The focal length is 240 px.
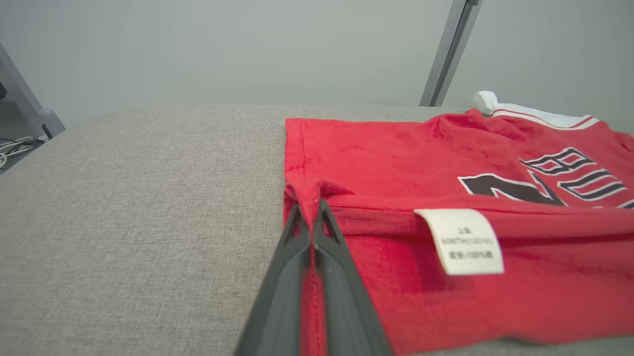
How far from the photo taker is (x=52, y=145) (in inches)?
10.08

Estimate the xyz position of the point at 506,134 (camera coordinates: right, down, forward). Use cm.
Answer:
(20.4, -5.9, 25.6)

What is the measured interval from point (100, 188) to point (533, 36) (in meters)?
0.84

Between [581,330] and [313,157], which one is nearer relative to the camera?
[581,330]

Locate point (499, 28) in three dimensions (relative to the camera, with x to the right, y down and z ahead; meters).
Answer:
(0.410, -0.362, 0.526)

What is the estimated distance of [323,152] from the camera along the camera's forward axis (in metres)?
0.23

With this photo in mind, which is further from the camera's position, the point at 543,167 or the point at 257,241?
the point at 543,167

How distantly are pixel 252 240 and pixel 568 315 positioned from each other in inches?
7.09

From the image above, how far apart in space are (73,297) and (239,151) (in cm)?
15.6

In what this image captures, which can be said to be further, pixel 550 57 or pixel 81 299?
pixel 550 57

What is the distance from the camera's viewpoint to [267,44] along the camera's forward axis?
1.701 ft

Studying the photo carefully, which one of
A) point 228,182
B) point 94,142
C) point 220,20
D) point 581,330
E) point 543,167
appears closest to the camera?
point 581,330

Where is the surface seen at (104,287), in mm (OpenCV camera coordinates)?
(-121, 56, 132)

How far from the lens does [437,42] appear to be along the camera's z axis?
1.766 ft

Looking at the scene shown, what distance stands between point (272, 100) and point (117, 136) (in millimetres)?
392

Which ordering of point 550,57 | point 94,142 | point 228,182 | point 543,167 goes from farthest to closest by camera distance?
point 550,57 → point 94,142 → point 543,167 → point 228,182

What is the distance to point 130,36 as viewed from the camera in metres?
0.49

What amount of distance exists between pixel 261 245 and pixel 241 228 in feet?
0.07

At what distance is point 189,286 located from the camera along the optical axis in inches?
5.28

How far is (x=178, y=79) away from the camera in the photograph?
0.55 m

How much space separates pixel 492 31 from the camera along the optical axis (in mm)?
530

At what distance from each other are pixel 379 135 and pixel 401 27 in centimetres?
40.7

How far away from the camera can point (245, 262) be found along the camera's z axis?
5.70 inches
